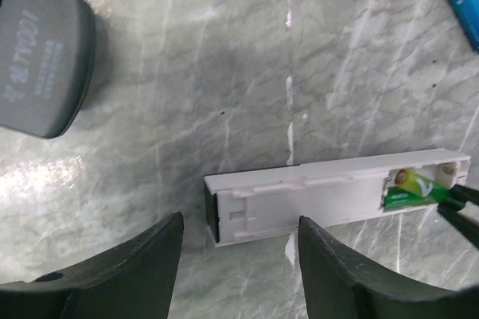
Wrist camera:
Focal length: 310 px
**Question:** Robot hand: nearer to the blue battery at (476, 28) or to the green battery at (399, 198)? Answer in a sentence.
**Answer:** That would be the green battery.

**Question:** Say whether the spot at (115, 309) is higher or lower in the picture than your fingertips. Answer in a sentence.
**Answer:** In the picture, the spot at (115, 309) appears lower than the fingertips.

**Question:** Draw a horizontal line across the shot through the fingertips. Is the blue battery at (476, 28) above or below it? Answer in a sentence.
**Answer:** The blue battery at (476, 28) appears above the fingertips in the shot.

